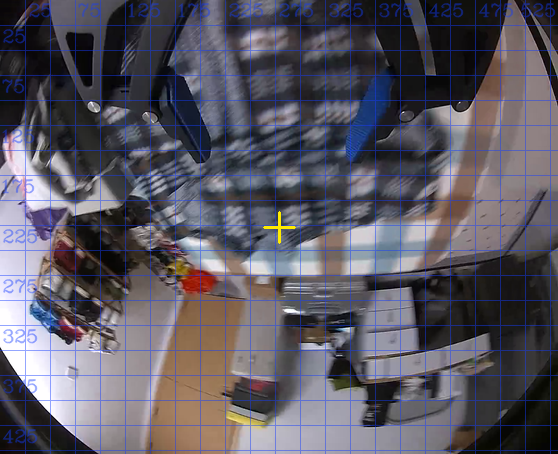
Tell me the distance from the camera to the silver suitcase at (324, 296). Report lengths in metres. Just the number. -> 1.17
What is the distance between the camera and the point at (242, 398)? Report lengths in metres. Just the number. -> 1.09
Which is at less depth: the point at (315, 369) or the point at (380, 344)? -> point at (380, 344)
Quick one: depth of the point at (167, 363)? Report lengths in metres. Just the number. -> 1.63
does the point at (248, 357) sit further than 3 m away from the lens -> no
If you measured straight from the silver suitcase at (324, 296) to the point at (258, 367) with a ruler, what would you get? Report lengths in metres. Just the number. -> 0.65
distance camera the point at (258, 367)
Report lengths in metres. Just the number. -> 1.14
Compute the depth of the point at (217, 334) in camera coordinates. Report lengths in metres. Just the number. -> 1.83
